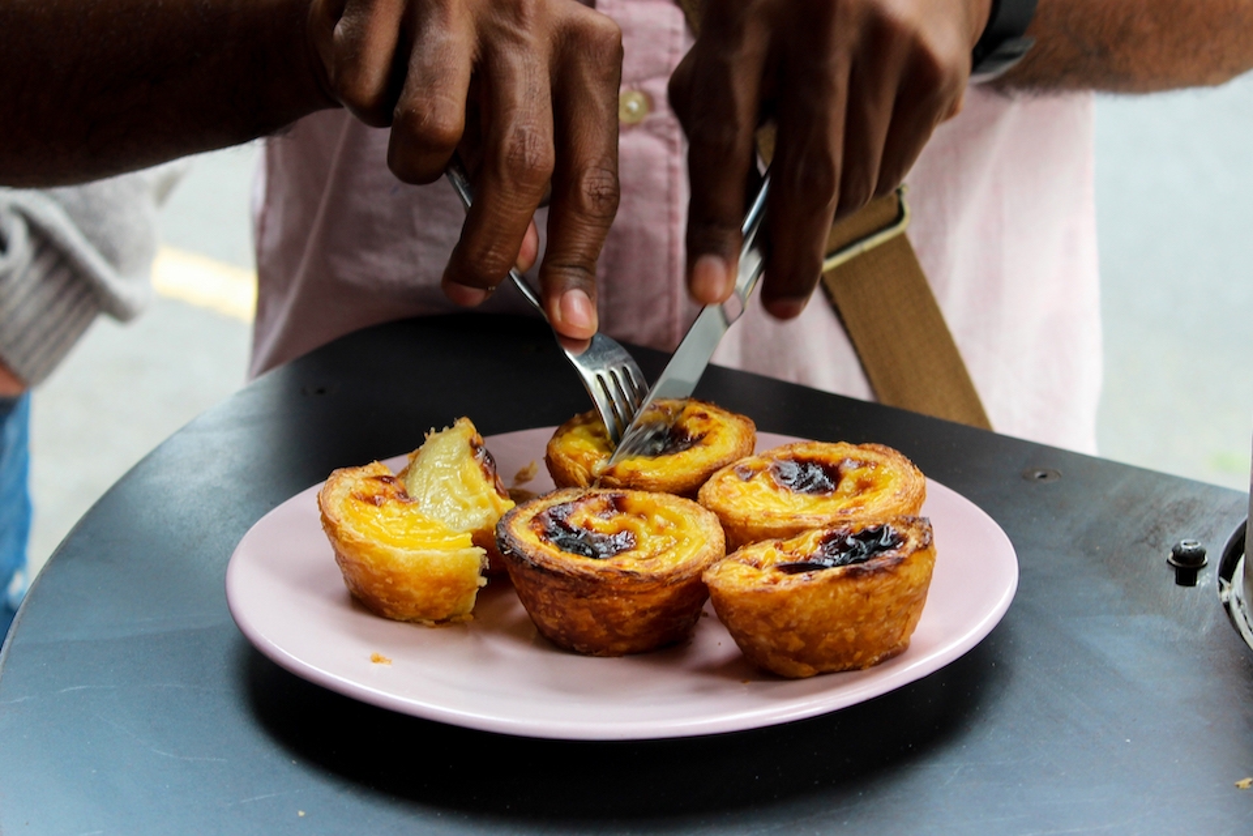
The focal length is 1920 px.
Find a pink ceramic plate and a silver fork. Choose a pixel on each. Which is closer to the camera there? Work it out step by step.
Pink ceramic plate: at (565, 682), depth: about 60.1 cm
Silver fork: at (590, 361), depth: about 72.4 cm
Comparison: 60.1 < 72.4
Closer: pink ceramic plate
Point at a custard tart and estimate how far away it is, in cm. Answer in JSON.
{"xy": [610, 567], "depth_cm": 61.3}
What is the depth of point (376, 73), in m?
0.67
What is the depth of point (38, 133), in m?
0.85
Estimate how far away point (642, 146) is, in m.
0.88
